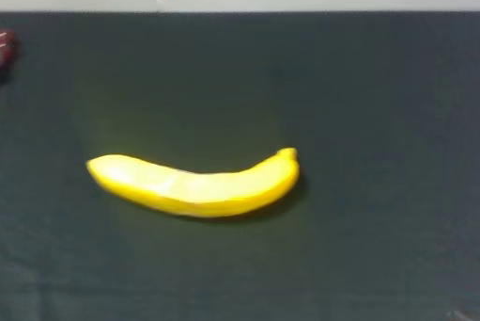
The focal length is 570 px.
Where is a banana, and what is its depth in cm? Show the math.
Location: (163, 188)
Endpoints: (102, 188), (296, 181)
Size in pixels = sqrt((296 - 102)**2 + (188 - 181)**2) = 194 px
True size ~ 17.5 cm
Depth = focal length * true size / size in pixels = 570 * 17.5 / 194 = 51.4 cm
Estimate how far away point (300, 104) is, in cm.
59.0
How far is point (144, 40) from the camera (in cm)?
64.4
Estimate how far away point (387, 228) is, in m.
0.51
